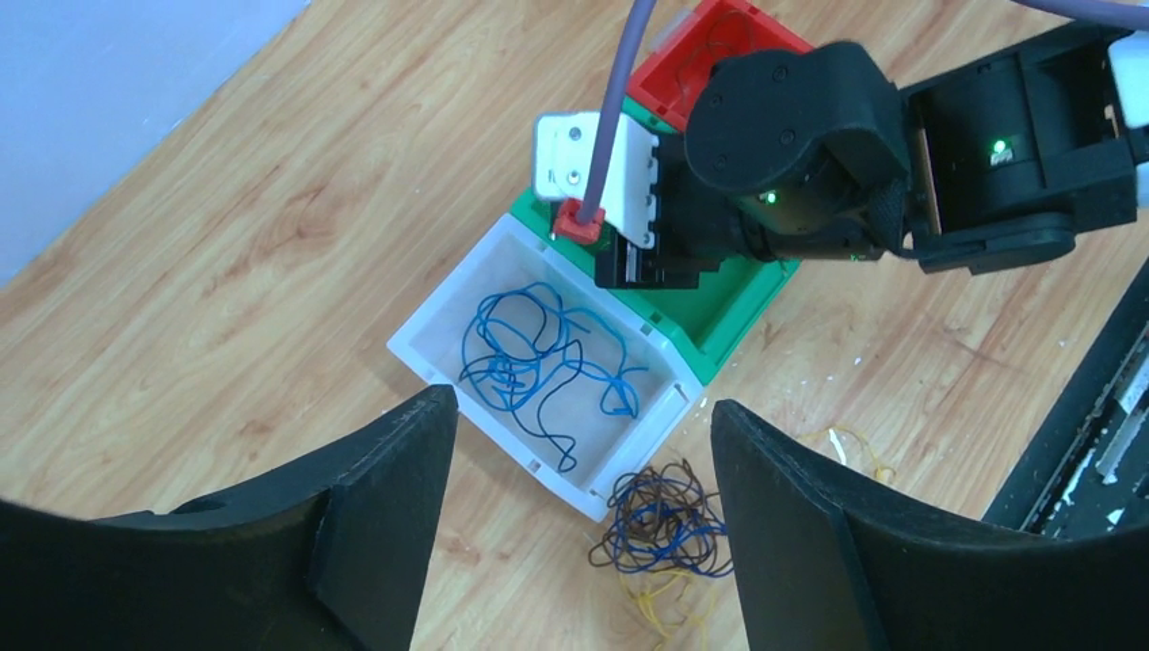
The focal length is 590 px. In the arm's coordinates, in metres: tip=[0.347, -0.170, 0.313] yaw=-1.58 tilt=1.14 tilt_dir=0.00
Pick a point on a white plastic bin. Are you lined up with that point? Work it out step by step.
White plastic bin: pixel (512, 261)
Spot straight below the gripper: (597, 461)
Offset right in the image ~ -0.064 m
Offset up in the image ~ 0.142 m
Image right, in the arm's axes = (cos(yaw), sin(yaw)) = (cos(-1.58), sin(-1.58)) = (-0.009, -1.000)
Image up, in the arm's axes = (-sin(yaw), cos(yaw)) = (1.000, -0.009)
Move = offset right * image right + offset up * image up = -0.064 * (-0.009, -1.000) + 0.142 * (1.000, -0.009) = (0.143, 0.063) m
Goal = tip + move = (0.347, -0.170) + (0.143, 0.063) = (0.490, -0.107) m
Distance to move = sqrt(0.143**2 + 0.063**2) = 0.156 m
Lined up (within 0.02 m)? 0.156 >= 0.02, so no
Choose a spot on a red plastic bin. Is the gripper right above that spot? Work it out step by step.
Red plastic bin: pixel (728, 30)
Spot straight below the gripper: (597, 461)
Offset right in the image ~ 0.098 m
Offset up in the image ~ 0.325 m
Image right, in the arm's axes = (cos(yaw), sin(yaw)) = (cos(-1.58), sin(-1.58)) = (-0.009, -1.000)
Image up, in the arm's axes = (-sin(yaw), cos(yaw)) = (1.000, -0.009)
Move = offset right * image right + offset up * image up = 0.098 * (-0.009, -1.000) + 0.325 * (1.000, -0.009) = (0.324, -0.101) m
Goal = tip + move = (0.347, -0.170) + (0.324, -0.101) = (0.671, -0.271) m
Distance to move = sqrt(0.324**2 + (-0.101)**2) = 0.339 m
Lined up (within 0.02 m)? 0.339 >= 0.02, so no
